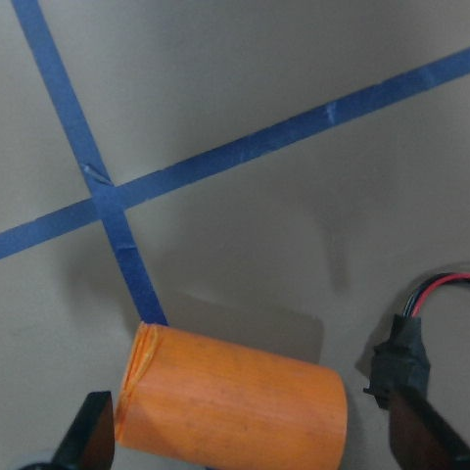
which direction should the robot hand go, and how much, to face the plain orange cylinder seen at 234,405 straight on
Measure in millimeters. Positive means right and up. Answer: (-4, -2)
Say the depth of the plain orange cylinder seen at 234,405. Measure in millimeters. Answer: 161
